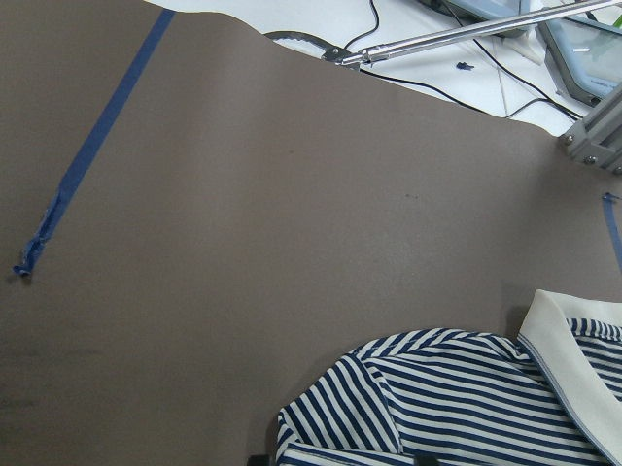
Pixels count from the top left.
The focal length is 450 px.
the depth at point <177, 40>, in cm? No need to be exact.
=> 35 cm
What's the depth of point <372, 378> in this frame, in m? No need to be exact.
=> 0.24 m
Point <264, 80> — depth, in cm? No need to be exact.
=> 36 cm
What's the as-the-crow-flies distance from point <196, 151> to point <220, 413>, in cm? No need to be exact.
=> 17 cm
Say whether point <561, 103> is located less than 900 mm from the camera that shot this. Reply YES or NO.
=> YES
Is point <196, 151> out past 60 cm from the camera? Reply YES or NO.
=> NO
